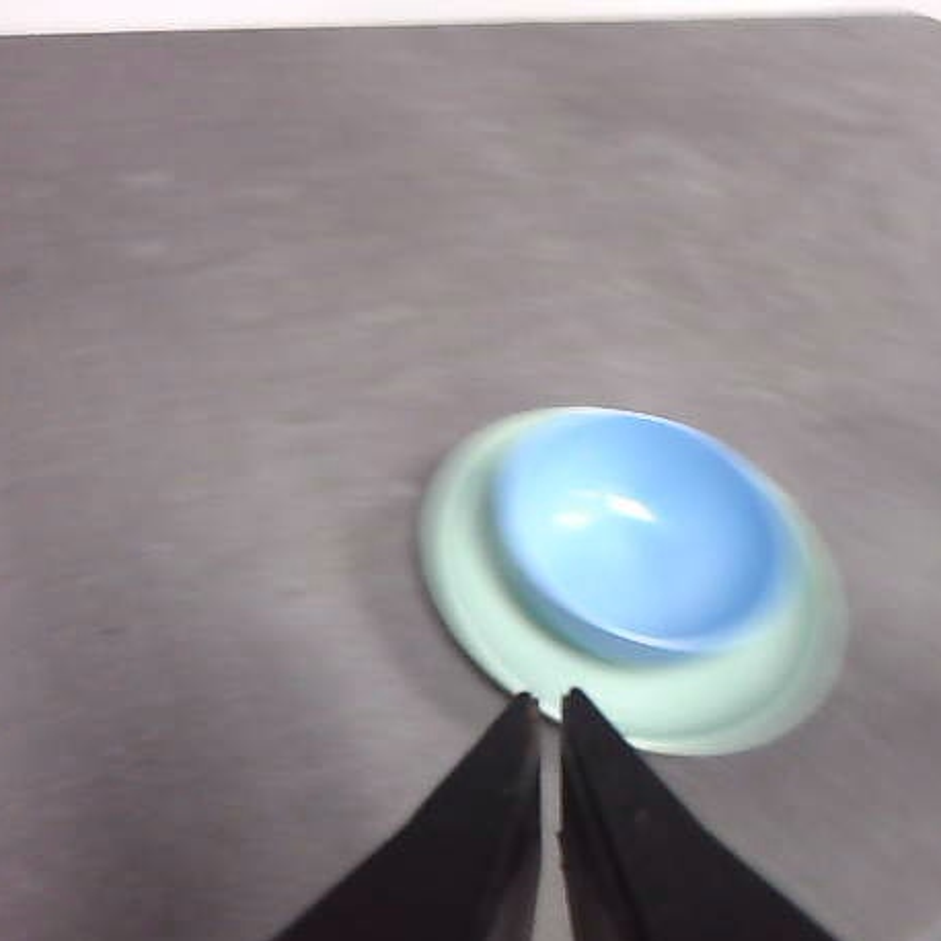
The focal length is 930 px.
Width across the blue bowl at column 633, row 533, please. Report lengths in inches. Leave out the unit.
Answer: 5.7
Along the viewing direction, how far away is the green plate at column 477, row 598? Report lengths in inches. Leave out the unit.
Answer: 17.5
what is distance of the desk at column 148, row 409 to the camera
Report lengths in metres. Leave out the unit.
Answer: 0.479
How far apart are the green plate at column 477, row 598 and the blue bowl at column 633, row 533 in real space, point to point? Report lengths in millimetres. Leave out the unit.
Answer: 92
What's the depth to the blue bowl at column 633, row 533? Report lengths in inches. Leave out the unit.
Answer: 19.0
